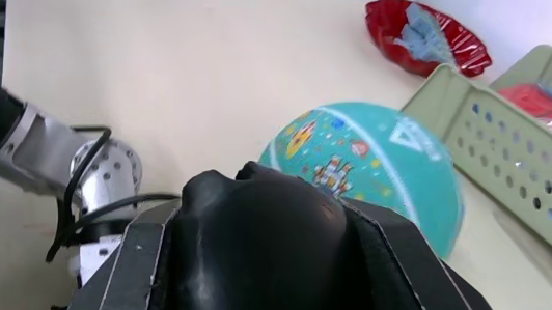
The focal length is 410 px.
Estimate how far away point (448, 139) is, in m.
0.500
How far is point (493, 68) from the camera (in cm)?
76.2
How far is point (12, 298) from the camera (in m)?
0.324
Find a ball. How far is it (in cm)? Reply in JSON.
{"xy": [360, 150], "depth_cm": 27.6}
